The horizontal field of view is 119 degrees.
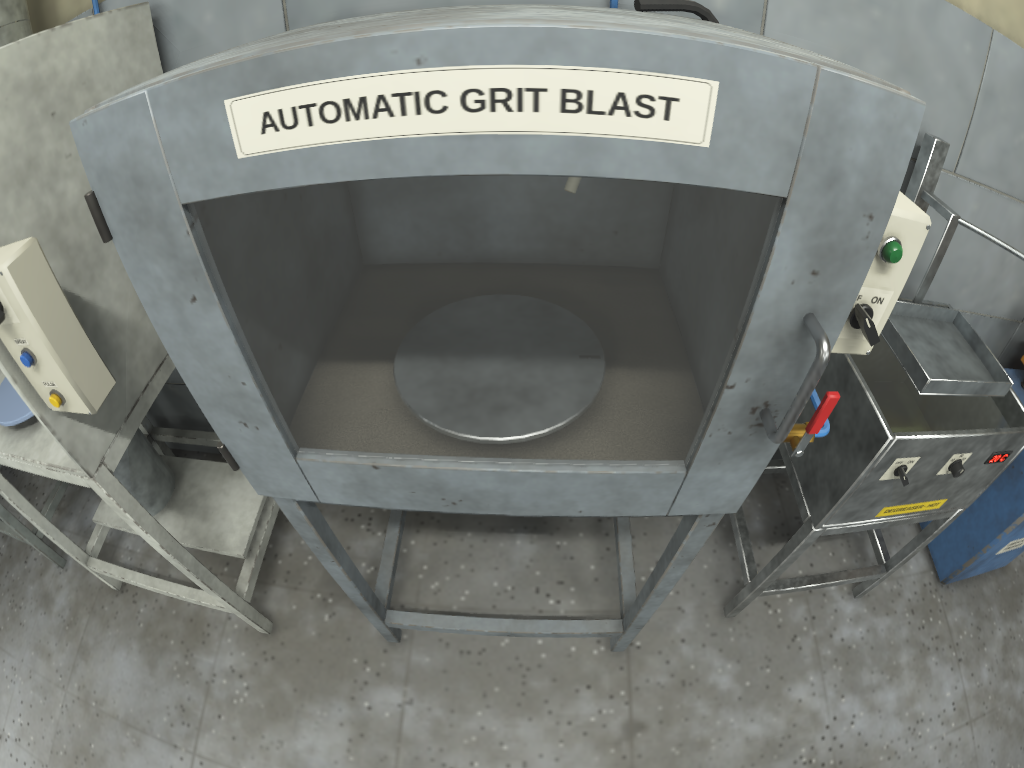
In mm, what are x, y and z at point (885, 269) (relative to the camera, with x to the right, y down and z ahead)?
(362, -111, 372)

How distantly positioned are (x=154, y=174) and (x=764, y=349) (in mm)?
527

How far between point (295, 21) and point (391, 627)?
1.378m

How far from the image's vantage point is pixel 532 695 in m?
1.112

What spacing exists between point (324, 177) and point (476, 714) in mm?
1265

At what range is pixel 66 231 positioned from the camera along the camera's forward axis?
530 millimetres

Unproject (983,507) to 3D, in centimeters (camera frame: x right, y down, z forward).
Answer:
(153.3, 40.1, 103.6)

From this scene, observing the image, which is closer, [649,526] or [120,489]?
[120,489]

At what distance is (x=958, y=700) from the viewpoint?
879 millimetres

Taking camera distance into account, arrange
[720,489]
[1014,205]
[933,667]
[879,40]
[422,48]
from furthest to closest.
[933,667] → [1014,205] → [879,40] → [720,489] → [422,48]

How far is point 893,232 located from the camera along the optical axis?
34.3cm

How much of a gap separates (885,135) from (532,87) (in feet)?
0.819

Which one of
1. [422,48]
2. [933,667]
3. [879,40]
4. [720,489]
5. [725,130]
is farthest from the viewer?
[933,667]

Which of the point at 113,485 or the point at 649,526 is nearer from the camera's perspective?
the point at 113,485

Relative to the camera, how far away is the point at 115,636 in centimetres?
110.6

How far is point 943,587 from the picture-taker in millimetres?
1175

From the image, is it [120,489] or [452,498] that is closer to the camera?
[452,498]

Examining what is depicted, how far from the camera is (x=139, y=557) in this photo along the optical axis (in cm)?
132.6

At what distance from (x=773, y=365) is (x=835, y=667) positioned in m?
1.311

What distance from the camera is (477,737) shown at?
1.029m

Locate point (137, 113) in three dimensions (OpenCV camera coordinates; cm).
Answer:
(-27.7, -20.0, 24.9)

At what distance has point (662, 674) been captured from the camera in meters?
1.134

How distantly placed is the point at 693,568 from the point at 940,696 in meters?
1.033
